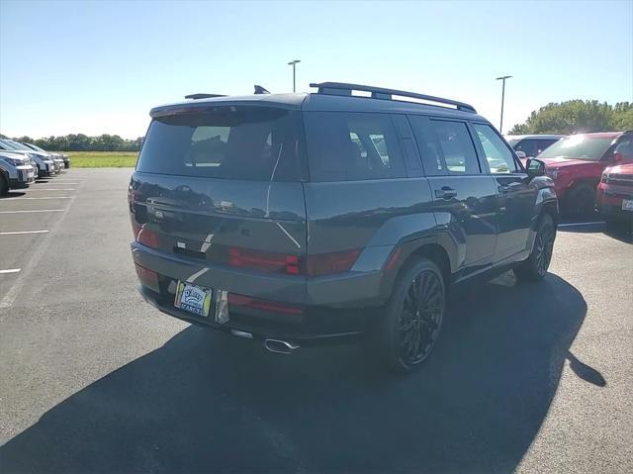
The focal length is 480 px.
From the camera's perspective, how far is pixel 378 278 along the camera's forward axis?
3.00 m

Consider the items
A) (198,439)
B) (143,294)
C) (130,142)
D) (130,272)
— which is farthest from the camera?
(130,142)

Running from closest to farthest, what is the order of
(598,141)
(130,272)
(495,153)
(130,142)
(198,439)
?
(198,439), (495,153), (130,272), (598,141), (130,142)

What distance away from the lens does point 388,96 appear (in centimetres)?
362

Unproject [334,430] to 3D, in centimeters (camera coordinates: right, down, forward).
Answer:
(11, 114, 281)

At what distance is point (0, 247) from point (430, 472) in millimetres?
7343

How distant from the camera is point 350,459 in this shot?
8.41 feet

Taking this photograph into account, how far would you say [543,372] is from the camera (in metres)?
3.54

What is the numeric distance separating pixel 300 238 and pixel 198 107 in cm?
125

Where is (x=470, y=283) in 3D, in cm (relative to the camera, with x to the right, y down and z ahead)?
(135, 41, 418)

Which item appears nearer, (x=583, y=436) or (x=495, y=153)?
(x=583, y=436)

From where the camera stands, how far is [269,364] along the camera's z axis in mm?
3594

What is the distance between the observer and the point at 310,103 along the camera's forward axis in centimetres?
288

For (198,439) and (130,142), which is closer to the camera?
(198,439)

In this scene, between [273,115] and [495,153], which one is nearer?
[273,115]

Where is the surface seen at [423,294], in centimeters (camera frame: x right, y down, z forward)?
(80, 43, 354)

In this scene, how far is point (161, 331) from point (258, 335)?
168 cm

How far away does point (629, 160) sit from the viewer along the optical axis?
31.8 feet

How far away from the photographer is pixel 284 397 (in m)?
3.16

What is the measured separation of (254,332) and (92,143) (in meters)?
80.4

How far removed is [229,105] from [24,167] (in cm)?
1439

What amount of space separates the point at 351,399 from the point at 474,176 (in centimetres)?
220

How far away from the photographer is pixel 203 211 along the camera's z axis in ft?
9.77
